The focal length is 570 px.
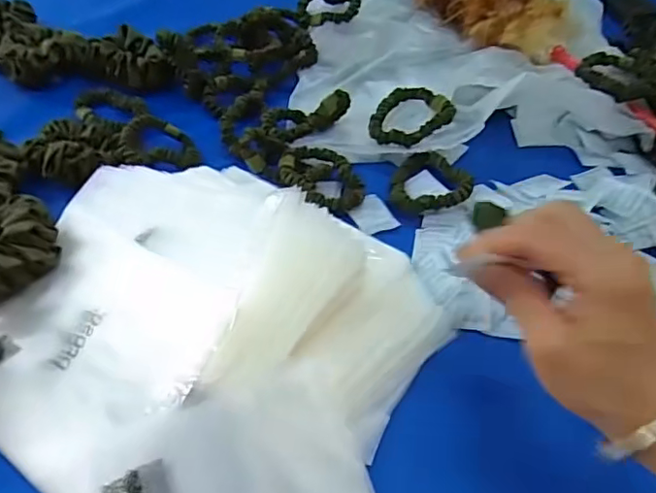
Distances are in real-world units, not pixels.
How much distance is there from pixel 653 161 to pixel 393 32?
1.004ft

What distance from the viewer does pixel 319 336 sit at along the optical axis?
1.164 ft

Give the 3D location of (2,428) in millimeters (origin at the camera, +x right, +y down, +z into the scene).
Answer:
(-196, 109, 342)

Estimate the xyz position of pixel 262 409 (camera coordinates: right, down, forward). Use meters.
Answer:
(-0.037, 0.093, 0.324)

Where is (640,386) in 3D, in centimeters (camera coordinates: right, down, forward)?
(12.9, 5.8, 23.4)

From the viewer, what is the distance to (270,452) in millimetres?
317

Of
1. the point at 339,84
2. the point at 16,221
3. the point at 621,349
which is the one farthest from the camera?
the point at 339,84

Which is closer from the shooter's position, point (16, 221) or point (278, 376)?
point (278, 376)

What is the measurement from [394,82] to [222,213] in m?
0.271

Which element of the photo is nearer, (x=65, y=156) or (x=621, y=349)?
(x=621, y=349)

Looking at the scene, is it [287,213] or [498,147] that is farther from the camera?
[498,147]

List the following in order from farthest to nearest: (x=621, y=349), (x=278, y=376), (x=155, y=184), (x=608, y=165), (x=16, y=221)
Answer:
(x=608, y=165) > (x=155, y=184) > (x=16, y=221) > (x=278, y=376) > (x=621, y=349)

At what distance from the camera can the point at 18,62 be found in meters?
0.592

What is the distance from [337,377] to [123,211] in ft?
0.701

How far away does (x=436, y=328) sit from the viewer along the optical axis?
38.8cm

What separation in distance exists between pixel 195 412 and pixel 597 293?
21.9cm

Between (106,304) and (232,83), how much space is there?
310mm

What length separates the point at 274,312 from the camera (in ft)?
1.158

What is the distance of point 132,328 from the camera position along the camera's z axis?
1.211ft

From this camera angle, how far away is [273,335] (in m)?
0.345

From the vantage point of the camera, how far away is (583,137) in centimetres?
56.2

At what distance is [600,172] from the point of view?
20.86 inches
